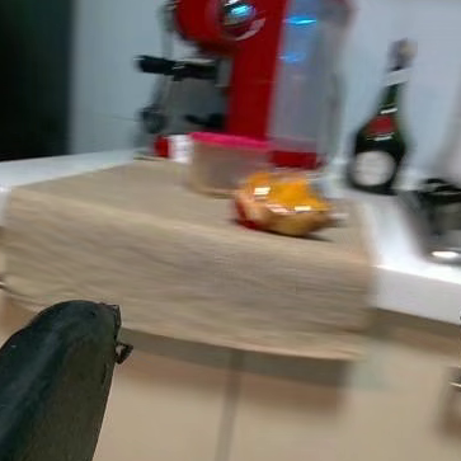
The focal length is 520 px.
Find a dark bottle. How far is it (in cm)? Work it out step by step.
Pixel: (380, 146)
Edges: (366, 191), (412, 44)
Apparent size = sqrt((412 - 366)**2 + (191 - 44)**2) = 154 px
Actual size ~ 22.8 cm
Depth = focal length * actual size / apparent size = 520 * 22.8 / 154 = 77.0 cm
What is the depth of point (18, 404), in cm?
6.2
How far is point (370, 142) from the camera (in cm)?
79.2
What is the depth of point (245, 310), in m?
0.40
